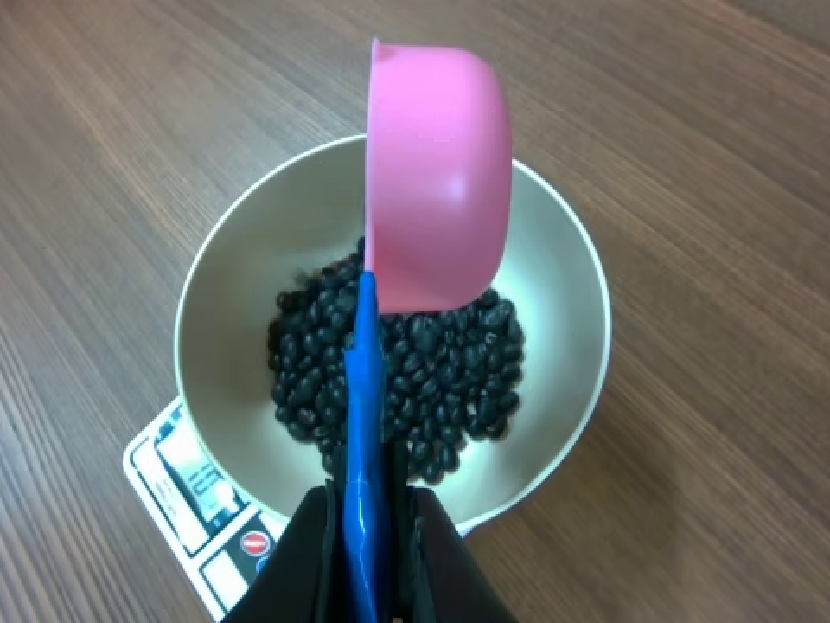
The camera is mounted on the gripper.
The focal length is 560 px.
Let me know the length of the pink scoop located at [440, 127].
6.8 cm.

Jaw opening for the pink scoop located at [440, 127]?
3.6 cm.

